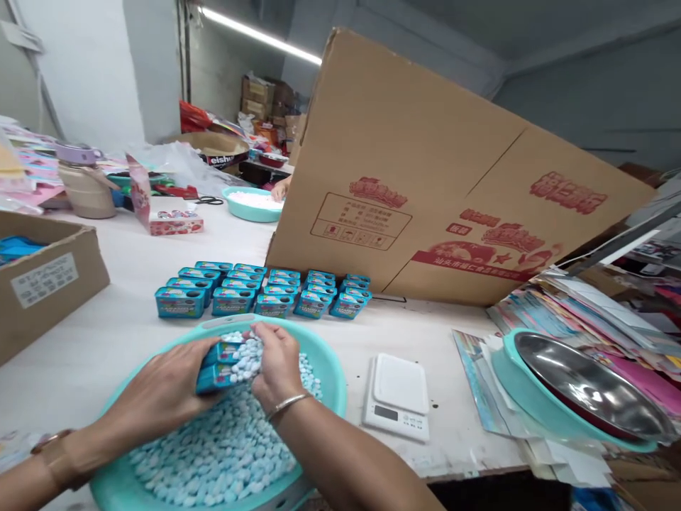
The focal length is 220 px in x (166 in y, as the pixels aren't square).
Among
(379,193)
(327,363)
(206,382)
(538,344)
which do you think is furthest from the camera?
(538,344)

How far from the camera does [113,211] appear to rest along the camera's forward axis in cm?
77.4

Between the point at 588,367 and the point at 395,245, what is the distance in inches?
26.61

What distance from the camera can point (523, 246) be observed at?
693 millimetres

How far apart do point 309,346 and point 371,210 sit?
438 mm

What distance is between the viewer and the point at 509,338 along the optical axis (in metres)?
0.551

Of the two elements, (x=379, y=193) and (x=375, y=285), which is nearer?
(x=379, y=193)

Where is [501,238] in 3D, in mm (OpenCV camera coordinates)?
(487, -68, 645)

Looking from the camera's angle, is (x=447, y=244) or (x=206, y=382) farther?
(x=447, y=244)

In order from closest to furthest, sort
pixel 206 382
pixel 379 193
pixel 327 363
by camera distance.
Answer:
pixel 206 382 → pixel 327 363 → pixel 379 193

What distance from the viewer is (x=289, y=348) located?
31.7cm

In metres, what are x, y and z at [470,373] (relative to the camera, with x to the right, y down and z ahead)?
(0.382, 0.456, 0.629)

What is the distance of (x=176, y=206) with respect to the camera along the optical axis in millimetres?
841

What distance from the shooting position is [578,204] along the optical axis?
57.9 cm

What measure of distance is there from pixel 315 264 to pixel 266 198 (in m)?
0.690

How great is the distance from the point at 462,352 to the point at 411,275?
1.157 ft

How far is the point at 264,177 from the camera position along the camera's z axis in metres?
3.298

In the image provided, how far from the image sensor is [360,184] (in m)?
0.507

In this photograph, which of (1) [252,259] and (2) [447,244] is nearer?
(2) [447,244]

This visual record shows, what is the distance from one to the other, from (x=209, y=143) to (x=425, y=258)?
78.88 inches

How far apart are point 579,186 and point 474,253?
1.094 feet

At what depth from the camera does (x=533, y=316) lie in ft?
2.533

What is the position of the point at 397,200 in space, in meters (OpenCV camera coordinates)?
(0.141, -0.180, 0.541)
